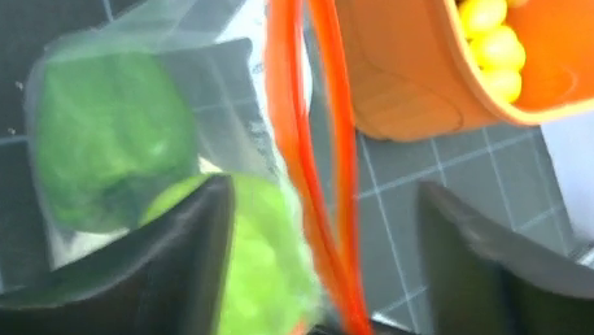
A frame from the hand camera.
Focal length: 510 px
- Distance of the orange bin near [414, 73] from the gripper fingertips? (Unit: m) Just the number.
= 0.270
